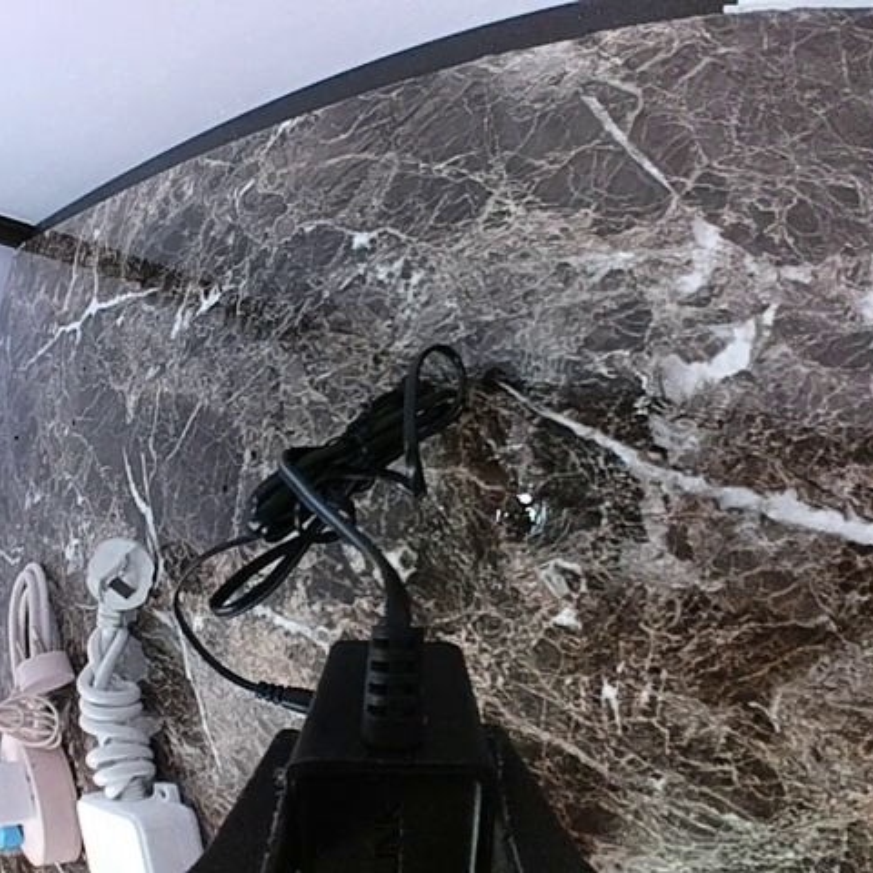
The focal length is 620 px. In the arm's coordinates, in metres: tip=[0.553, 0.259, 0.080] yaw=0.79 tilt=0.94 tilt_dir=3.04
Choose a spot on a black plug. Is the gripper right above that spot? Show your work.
Black plug: pixel (386, 701)
Spot straight below the gripper: (555, 695)
Error right in the picture: about 0.009 m, after correcting for the viewing angle (in raw pixels, the point is left of the landing spot)
Error up in the picture: about 0.012 m
Picture right, in the arm's axes = (cos(yaw), sin(yaw)) = (cos(0.79), sin(0.79)) = (0.704, 0.710)
Picture up, in the arm's axes = (-sin(yaw), cos(yaw)) = (-0.710, 0.704)
Move = error right * picture right + error up * picture up = 0.009 * (0.704, 0.710) + 0.012 * (-0.710, 0.704) = (-0.002, 0.015) m
Goal = tip + move = (0.553, 0.259) + (-0.002, 0.015) = (0.551, 0.274) m
Length of the move = sqrt((-0.002)^2 + 0.015^2) = 0.015 m
Lined up (within 0.02 m)? 0.015 < 0.02, so yes
